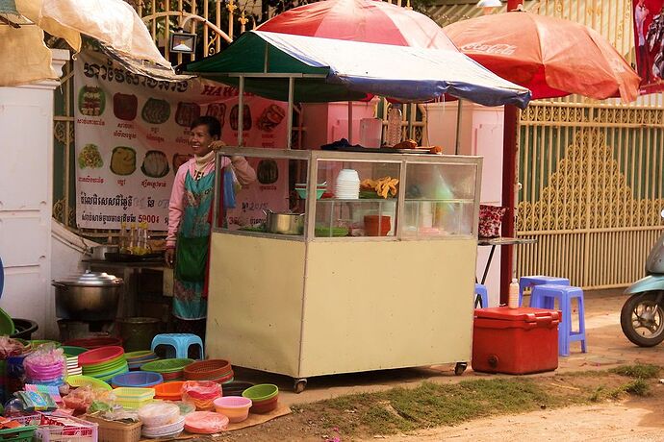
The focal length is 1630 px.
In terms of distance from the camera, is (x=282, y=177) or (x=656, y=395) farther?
(x=282, y=177)

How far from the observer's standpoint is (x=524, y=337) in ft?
42.0

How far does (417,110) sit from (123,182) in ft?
13.6

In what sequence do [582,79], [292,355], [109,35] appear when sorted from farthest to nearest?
[582,79]
[292,355]
[109,35]

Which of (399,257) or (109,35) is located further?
(399,257)

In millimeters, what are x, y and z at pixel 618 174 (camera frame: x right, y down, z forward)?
(3462, -564, 19770)

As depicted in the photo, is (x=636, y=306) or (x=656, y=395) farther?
(x=636, y=306)

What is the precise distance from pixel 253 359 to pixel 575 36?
491 centimetres

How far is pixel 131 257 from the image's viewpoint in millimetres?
13134

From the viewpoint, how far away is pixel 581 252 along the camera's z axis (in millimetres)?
19224

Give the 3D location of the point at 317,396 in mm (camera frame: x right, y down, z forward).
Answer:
(-103, 1211, 11271)

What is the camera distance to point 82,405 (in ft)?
31.9

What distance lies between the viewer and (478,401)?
11603 millimetres

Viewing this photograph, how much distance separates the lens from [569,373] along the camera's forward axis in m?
13.1

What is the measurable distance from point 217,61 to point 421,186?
1.79 metres

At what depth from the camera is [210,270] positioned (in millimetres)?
12010

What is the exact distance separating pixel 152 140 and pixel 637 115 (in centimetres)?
796

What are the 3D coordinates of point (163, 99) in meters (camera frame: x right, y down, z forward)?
(-1.45, -1.05, 14.04)

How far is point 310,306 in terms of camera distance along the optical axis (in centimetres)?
1122

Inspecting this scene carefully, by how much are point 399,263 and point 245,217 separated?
1.35 m

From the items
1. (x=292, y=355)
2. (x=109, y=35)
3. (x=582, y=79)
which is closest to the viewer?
(x=109, y=35)

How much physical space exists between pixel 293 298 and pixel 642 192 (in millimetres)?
10000

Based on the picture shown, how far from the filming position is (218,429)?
987 centimetres
